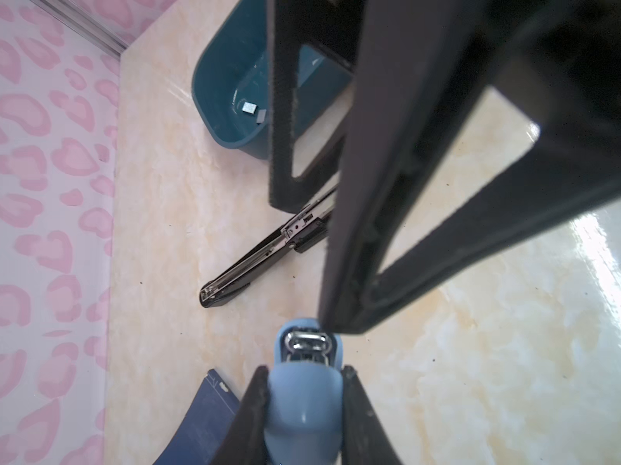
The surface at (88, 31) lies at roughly five hundred sixty-two millimetres from the camera.
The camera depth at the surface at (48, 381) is three hundred ninety-seven millimetres.
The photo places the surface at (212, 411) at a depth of three hundred seven millimetres.
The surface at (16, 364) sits three hundred seventy-three millimetres from the camera.
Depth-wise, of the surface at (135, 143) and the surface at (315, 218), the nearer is the surface at (315, 218).
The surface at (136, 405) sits three hundred eighty-seven millimetres from the camera.
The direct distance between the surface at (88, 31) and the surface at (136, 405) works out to seven hundred twenty-one millimetres.
